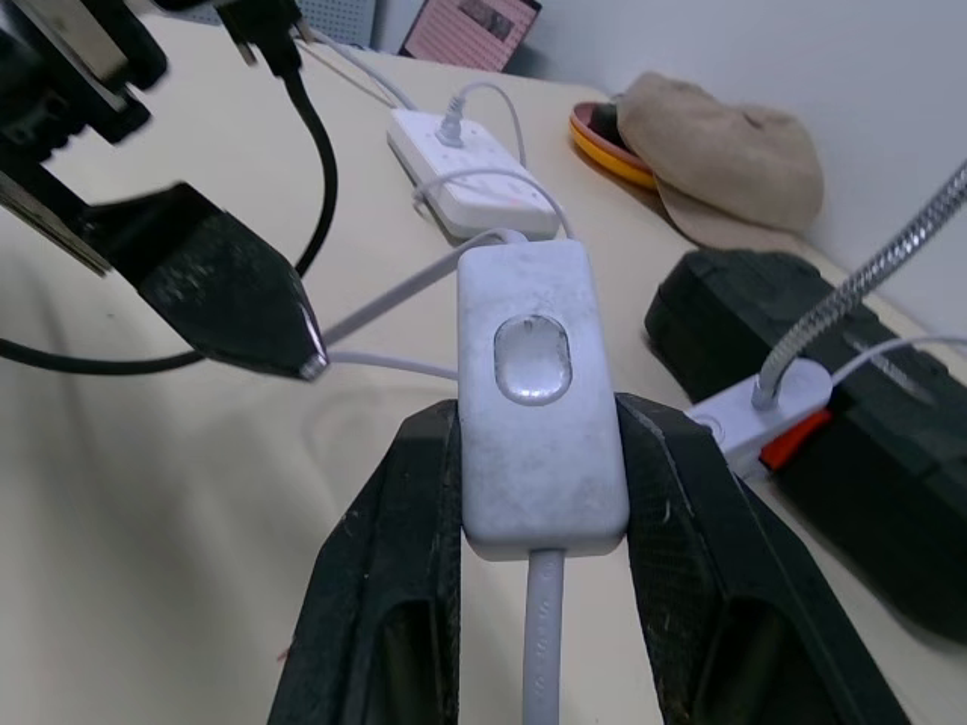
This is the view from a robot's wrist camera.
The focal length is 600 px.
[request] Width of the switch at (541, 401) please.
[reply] Probably around 0.5 in.
